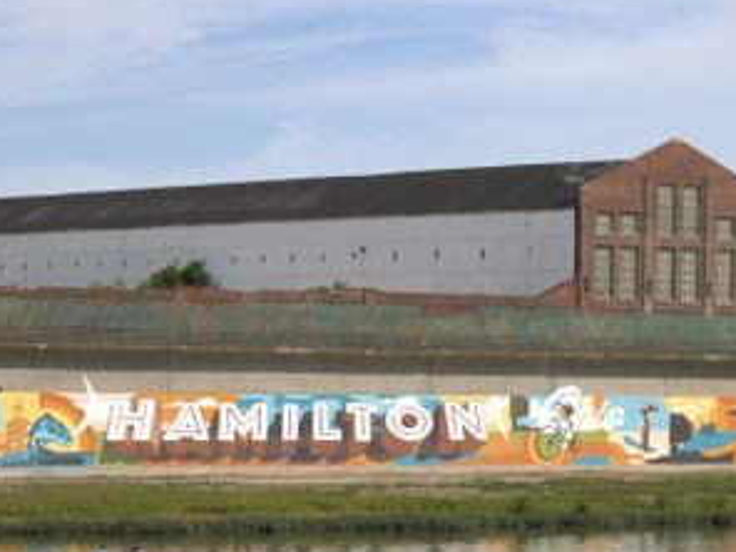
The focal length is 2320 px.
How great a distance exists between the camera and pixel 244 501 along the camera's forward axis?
7686cm

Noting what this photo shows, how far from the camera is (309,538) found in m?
71.9

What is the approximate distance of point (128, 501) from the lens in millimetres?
75297

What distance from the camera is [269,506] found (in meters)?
75.9

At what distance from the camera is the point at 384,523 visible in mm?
74044

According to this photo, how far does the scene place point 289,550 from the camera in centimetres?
6816

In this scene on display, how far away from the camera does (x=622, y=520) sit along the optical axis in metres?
78.1

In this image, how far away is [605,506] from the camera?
7944 centimetres
